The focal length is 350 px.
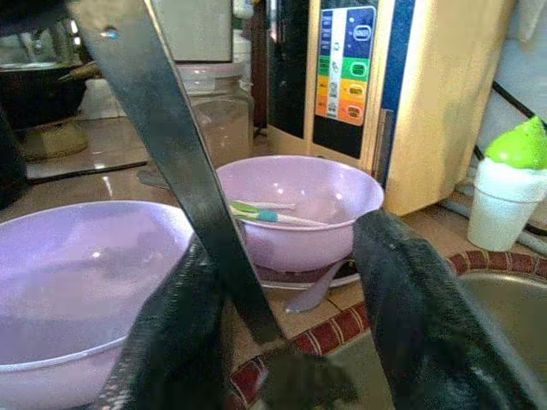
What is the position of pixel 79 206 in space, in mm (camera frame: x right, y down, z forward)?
(-136, 4, 239)

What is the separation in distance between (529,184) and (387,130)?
0.386ft

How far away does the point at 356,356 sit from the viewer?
0.238m

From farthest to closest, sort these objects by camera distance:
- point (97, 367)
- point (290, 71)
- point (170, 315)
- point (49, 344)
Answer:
point (290, 71)
point (49, 344)
point (97, 367)
point (170, 315)

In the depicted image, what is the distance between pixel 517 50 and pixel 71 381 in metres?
0.442

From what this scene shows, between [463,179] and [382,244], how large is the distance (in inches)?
14.58

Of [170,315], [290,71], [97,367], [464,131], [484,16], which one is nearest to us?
[170,315]

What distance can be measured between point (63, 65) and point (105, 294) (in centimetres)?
41.0

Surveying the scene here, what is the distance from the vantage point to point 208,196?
0.208 ft

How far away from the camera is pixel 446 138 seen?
1.039 ft

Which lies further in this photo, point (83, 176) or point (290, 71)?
point (83, 176)

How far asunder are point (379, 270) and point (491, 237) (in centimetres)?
28.0

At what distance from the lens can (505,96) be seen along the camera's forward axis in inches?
13.80

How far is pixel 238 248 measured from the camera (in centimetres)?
6.8

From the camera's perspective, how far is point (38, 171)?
18.27 inches

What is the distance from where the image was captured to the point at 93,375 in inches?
5.34

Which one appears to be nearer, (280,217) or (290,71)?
(280,217)

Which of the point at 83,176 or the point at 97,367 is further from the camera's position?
the point at 83,176

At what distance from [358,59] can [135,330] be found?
0.980ft

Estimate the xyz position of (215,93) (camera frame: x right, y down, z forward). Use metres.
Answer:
(-0.060, -0.110, 0.355)

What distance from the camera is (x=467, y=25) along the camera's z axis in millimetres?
275

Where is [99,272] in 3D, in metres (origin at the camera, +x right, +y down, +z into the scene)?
(-0.115, 0.048, 0.225)

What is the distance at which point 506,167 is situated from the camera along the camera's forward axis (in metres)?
0.275
